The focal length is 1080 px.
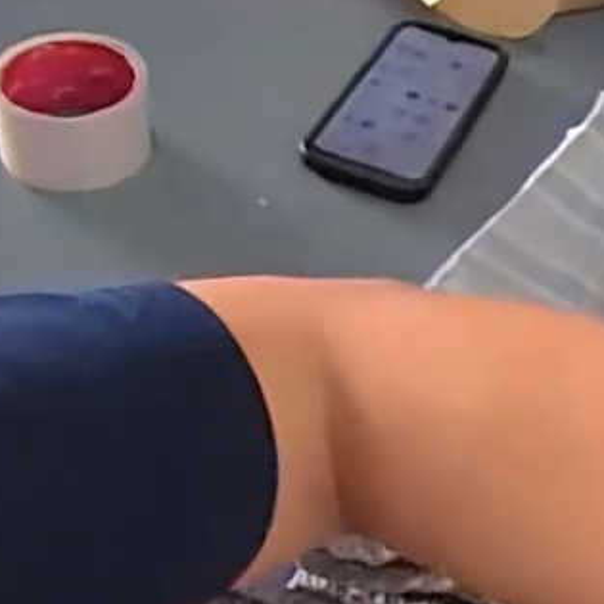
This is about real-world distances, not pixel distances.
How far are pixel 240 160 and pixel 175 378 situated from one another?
1.492ft

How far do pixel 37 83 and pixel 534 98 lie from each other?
0.321 m

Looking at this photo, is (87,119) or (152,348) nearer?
(152,348)

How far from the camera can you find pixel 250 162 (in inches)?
27.49

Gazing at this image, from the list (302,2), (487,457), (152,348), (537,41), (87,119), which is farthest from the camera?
(302,2)

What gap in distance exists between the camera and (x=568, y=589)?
0.241 metres

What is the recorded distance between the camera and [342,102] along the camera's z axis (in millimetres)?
683

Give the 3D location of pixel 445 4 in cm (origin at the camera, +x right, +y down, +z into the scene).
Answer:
(9.5, -19.7, 72.4)

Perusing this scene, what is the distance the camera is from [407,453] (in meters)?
0.245

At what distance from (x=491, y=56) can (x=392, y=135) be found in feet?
0.340

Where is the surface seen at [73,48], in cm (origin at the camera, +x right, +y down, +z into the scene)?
(-13.2, -14.6, 62.9)

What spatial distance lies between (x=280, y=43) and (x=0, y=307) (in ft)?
1.705

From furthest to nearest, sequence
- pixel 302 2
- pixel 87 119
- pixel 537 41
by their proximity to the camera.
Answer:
1. pixel 302 2
2. pixel 537 41
3. pixel 87 119

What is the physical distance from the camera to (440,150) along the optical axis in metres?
0.643

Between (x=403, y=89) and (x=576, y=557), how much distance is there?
0.492 meters

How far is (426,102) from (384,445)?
464 mm

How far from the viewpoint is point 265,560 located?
27.5cm

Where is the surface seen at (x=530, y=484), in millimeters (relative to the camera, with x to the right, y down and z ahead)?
(49, 39, 231)

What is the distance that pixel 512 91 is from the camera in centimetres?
72.3

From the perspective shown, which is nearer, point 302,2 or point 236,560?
point 236,560

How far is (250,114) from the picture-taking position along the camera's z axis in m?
0.705

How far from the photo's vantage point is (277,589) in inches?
16.23

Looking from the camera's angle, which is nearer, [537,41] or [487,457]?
[487,457]
